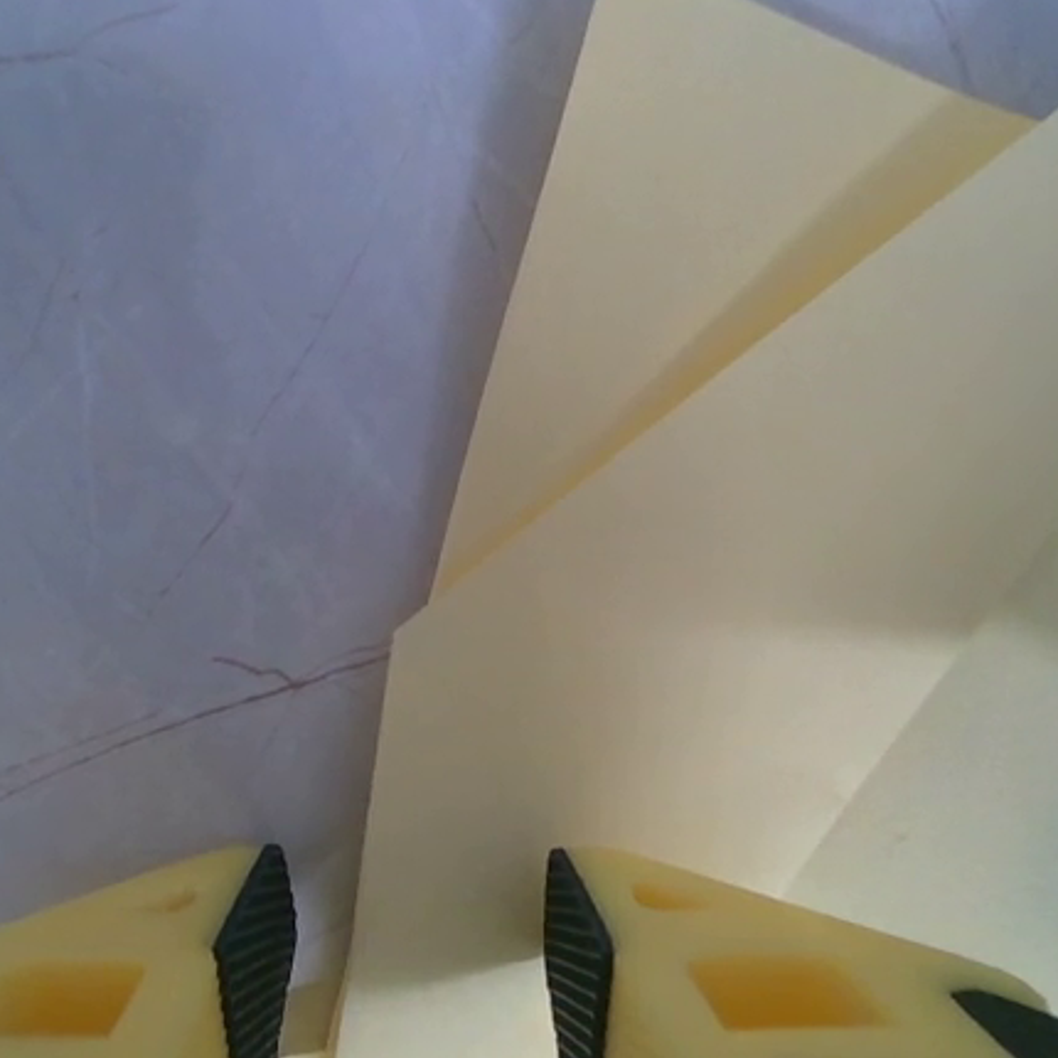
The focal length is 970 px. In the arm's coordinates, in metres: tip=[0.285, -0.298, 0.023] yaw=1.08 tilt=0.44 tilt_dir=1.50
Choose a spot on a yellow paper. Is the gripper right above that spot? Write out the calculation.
Yellow paper: at (1027, 835)
Where the gripper would land: (395, 873)
Gap right in the picture ≈ 0.088 m
Gap up in the picture ≈ -0.016 m, ignoring height (the point only appears above the landing spot because of the viewpoint)
Picture right, in the arm's axes = (cos(yaw), sin(yaw)) = (cos(1.08), sin(1.08)) = (0.471, 0.882)
Picture up, in the arm's axes = (-sin(yaw), cos(yaw)) = (-0.882, 0.471)
Move = gap right · picture right + gap up · picture up = 0.088 · (0.471, 0.882) + (-0.016) · (-0.882, 0.471) = (0.056, 0.070) m
New position = tip + move = (0.285, -0.298) + (0.056, 0.070) = (0.341, -0.228) m
Distance to move = √(0.056² + 0.070²) = 0.090 m
Lined up (within 0.02 m)? 0.090 ≥ 0.02, so no
